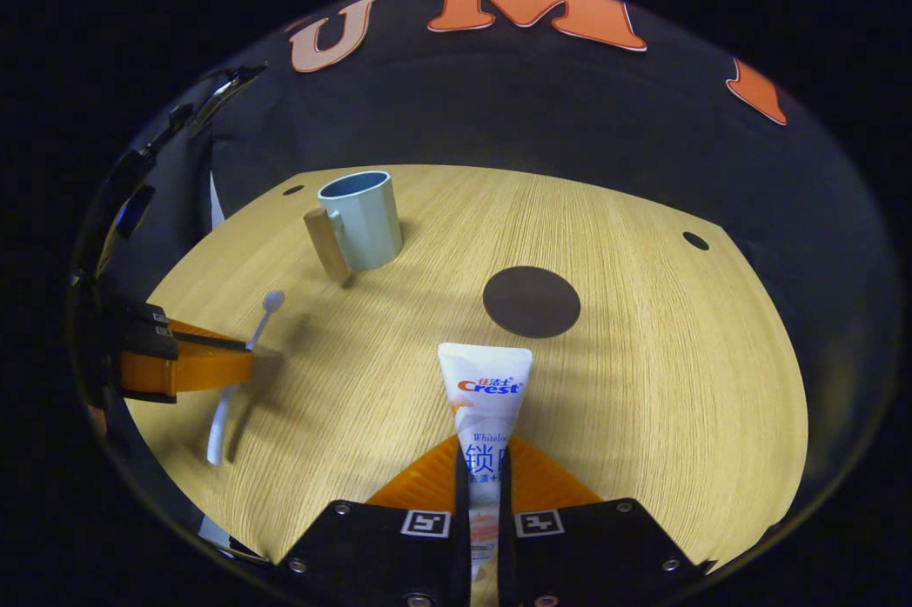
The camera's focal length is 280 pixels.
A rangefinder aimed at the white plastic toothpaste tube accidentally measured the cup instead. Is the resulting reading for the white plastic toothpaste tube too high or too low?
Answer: too high
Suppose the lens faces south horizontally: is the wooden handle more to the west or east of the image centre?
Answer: east
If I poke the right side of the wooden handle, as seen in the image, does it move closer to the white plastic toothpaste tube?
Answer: no
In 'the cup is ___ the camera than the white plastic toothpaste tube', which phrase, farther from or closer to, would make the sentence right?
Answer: farther from
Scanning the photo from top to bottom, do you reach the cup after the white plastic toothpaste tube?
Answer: no
